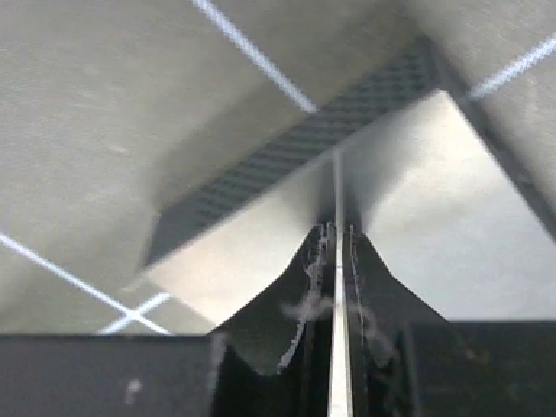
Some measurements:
Is the spot at pixel (87, 62) more remote from the camera than the spot at pixel (382, 131)?
Answer: yes
Can you tell if the spot at pixel (446, 309) is more than 300 mm away from the camera?
Answer: no
I want to know how far the spot at pixel (487, 142) is from the camera. In mm, please.
Answer: 133
Less than 200 mm from the camera: is that where the spot at pixel (233, 65) is?
Answer: yes
What's the z-distance of the spot at pixel (288, 96) from the camera in mm?
Answer: 153
how far is the spot at pixel (86, 28) from the spot at pixel (382, 131) in real life
In mm, please.
Answer: 78
